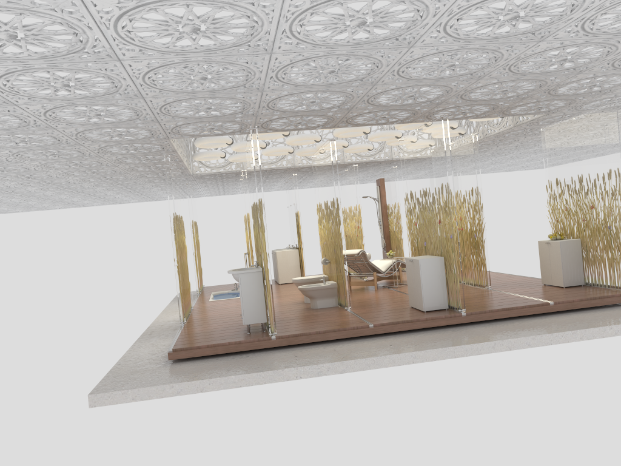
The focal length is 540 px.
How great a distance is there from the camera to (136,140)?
7799 millimetres

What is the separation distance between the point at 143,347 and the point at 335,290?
9.93 ft

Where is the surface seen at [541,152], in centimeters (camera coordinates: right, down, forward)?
(653, -227, 1519)

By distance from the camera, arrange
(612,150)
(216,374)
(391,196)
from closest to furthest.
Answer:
(216,374) → (612,150) → (391,196)

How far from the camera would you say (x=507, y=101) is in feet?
24.5

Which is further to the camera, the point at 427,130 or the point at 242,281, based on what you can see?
the point at 427,130

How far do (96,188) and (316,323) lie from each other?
872cm

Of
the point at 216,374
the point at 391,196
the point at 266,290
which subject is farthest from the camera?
the point at 391,196

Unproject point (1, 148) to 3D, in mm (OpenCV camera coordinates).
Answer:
(-4277, -1171, 7443)

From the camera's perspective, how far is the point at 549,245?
8.56m

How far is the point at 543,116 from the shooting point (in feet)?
30.0

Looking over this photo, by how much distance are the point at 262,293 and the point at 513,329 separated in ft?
10.3

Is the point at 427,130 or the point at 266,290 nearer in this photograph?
the point at 266,290

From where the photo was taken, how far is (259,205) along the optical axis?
6898 mm

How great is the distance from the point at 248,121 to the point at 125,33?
3442 mm

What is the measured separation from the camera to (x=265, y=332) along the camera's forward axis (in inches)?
274

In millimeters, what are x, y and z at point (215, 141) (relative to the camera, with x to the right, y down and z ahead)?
(-1721, -1655, 9751)

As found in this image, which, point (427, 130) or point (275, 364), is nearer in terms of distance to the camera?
point (275, 364)

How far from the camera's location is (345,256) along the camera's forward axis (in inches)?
320

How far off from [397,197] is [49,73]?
9871 millimetres

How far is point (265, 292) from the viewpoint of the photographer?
21.8 ft

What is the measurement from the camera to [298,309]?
8739 mm

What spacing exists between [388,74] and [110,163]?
6109mm
